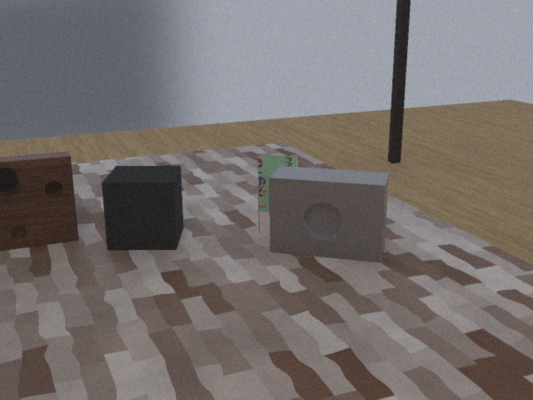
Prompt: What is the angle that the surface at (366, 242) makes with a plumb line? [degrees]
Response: about 0°

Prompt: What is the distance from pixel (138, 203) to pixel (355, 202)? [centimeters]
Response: about 20.9 centimeters

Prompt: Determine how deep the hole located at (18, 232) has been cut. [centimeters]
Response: about 0.6 centimeters

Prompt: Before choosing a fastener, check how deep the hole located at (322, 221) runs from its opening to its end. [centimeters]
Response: about 0.9 centimeters

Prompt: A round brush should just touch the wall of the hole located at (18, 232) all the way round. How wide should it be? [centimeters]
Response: about 1.5 centimeters

